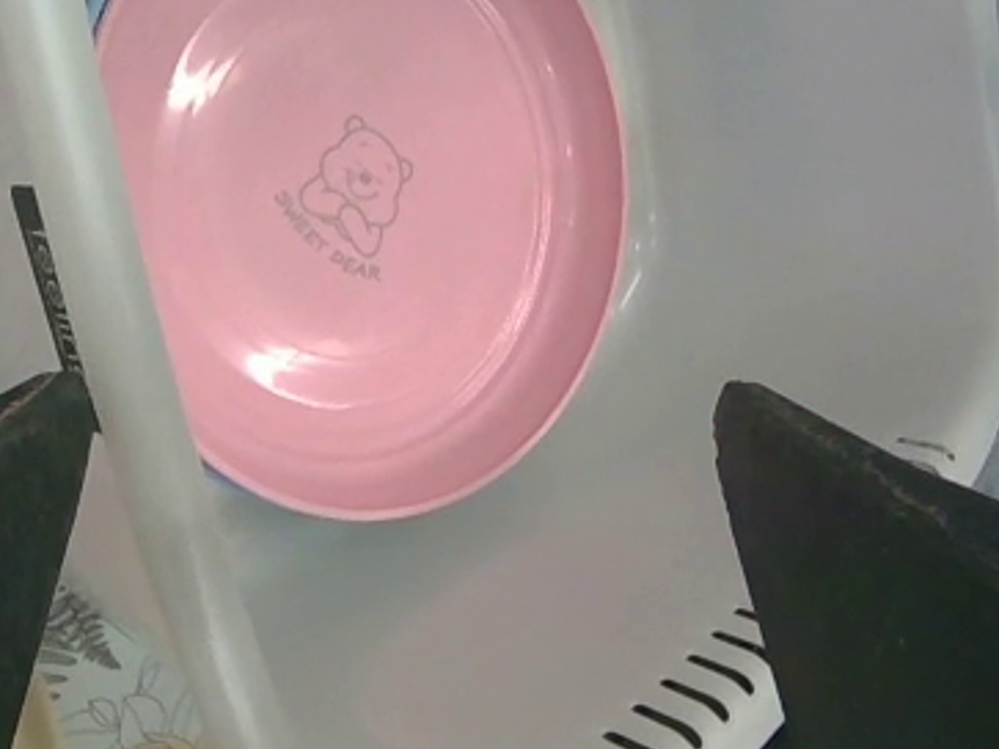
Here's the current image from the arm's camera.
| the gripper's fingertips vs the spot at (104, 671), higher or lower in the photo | Higher. |
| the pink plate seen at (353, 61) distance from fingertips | 20.1 centimeters. |
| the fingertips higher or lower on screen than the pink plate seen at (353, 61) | Lower. |
